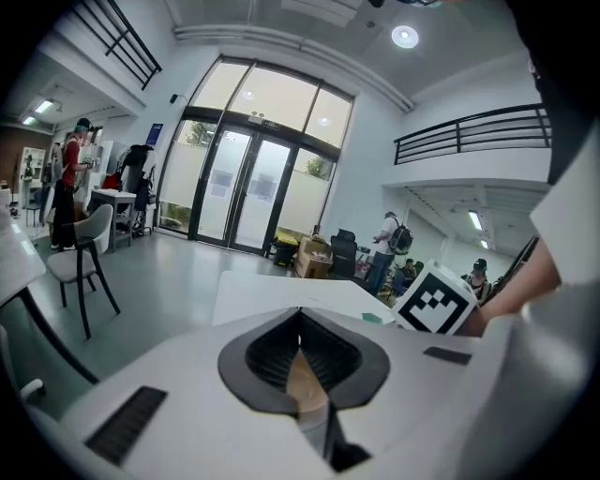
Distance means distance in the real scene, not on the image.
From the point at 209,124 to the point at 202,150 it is 0.59m.
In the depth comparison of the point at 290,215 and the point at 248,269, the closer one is the point at 248,269.
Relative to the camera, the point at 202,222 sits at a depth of 2.54m.
